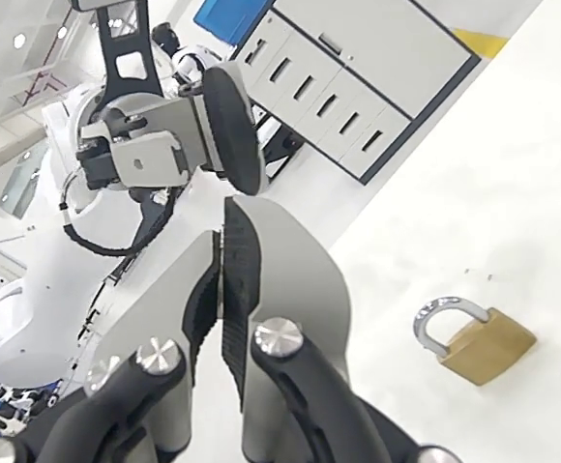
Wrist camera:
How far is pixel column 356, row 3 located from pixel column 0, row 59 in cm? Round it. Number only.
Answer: 489
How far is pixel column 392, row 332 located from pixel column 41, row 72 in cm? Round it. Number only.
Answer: 659
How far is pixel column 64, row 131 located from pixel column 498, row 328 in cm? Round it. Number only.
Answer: 32
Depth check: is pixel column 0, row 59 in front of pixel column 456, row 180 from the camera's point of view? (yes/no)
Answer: no
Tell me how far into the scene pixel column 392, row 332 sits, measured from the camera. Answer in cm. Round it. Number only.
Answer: 40
